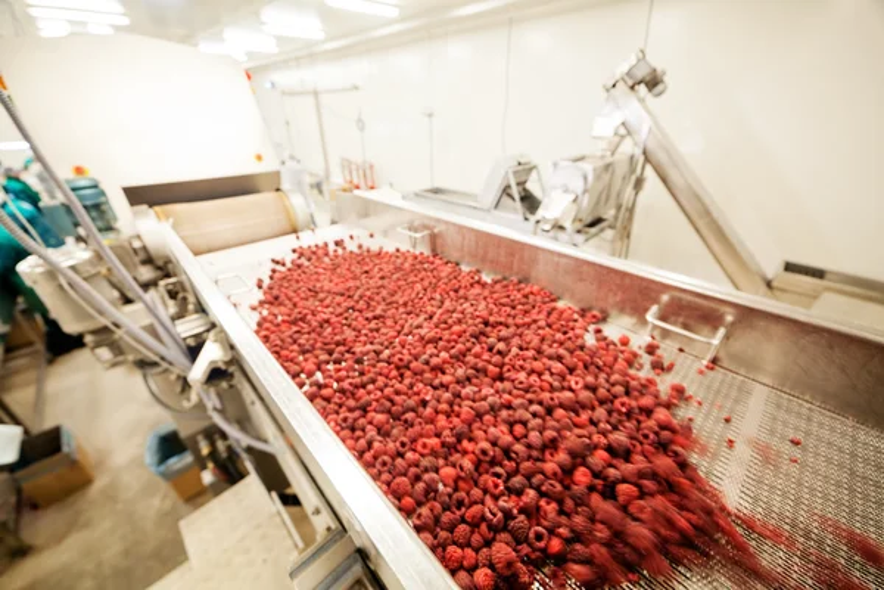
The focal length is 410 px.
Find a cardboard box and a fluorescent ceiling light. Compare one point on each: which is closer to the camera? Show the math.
Cardboard box: pixel (52, 466), depth ≈ 185.7 cm
Fluorescent ceiling light: pixel (80, 16), depth ≈ 363.6 cm
Compare the depths: 185.7 < 363.6
Closer: cardboard box
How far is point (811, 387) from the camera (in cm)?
110.1
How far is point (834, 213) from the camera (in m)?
2.059
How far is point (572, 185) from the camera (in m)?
1.781
